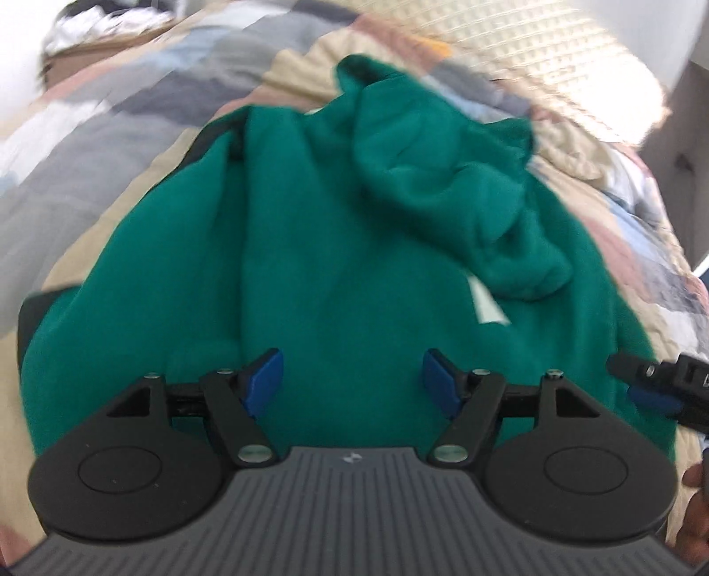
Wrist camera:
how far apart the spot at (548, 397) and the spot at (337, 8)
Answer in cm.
92.1
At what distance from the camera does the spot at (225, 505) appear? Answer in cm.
4.4
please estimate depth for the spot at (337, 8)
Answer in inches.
25.1
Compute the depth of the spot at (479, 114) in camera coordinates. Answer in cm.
61.9
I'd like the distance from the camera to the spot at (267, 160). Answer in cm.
27.2
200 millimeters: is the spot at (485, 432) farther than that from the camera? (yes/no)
No
